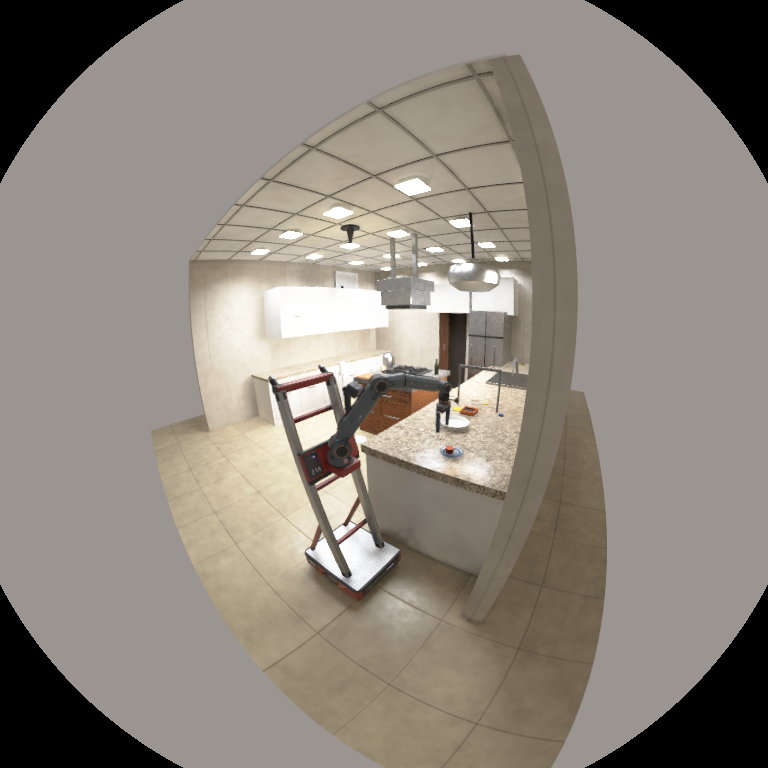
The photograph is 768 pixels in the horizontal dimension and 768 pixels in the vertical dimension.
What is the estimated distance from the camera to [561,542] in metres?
1.717

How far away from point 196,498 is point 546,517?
12.960 ft

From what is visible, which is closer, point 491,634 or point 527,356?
point 491,634

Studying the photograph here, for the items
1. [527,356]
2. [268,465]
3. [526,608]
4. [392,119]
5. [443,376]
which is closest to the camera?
[392,119]

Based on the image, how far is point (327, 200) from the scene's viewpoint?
2241 mm

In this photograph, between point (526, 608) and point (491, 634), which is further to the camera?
point (526, 608)

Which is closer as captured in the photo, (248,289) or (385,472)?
(385,472)

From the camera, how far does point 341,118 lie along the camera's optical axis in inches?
38.30

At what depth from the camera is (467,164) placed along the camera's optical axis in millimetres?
1499

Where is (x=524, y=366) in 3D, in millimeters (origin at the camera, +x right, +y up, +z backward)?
(2855, 356, -4778)

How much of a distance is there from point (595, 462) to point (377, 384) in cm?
360.8

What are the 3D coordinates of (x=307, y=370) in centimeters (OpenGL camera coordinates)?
(-147.9, 26.1, -490.2)

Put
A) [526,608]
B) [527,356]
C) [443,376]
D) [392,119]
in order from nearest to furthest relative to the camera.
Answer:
[392,119] < [526,608] < [443,376] < [527,356]

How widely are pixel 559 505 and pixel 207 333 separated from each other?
5837 millimetres

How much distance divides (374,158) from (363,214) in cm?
128.9

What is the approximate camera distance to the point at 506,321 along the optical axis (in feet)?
15.333

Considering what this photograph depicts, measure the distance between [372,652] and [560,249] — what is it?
2.268 metres

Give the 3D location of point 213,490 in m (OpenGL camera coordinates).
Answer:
(-2.121, -1.325, -2.581)

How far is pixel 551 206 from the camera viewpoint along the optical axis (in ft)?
1.969

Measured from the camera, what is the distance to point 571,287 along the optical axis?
64.7 centimetres

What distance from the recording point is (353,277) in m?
6.470

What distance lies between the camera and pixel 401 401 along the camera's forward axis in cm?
369.9

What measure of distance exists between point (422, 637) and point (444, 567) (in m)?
0.669
